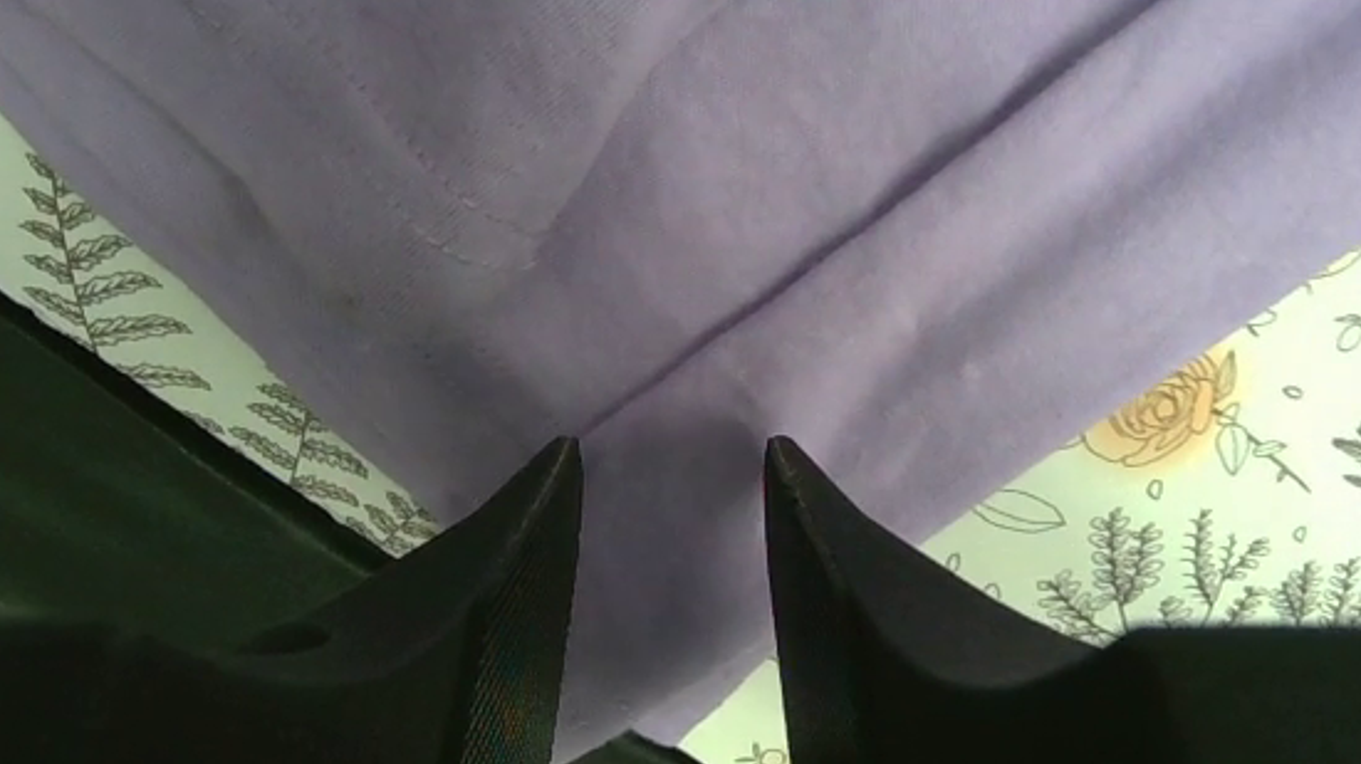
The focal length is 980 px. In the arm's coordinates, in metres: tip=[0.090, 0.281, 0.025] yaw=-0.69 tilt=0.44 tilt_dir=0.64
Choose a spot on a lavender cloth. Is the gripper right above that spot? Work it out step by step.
Lavender cloth: pixel (664, 95)
Going straight down, the gripper lands at: (662, 420)
Gap right in the picture ≈ 0.001 m
Gap up in the picture ≈ 0.052 m
Picture right, in the arm's axes = (cos(yaw), sin(yaw)) = (cos(-0.69), sin(-0.69)) = (0.771, -0.637)
Picture up, in the arm's axes = (-sin(yaw), cos(yaw)) = (0.637, 0.771)
Move = gap right * picture right + gap up * picture up = 0.001 * (0.771, -0.637) + 0.052 * (0.637, 0.771) = (0.034, 0.039) m
Goal = tip + move = (0.090, 0.281) + (0.034, 0.039) = (0.124, 0.320) m
Length of the move = sqrt(0.034^2 + 0.039^2) = 0.052 m
Lined up (within 0.02 m)? 0.052 >= 0.02, so no
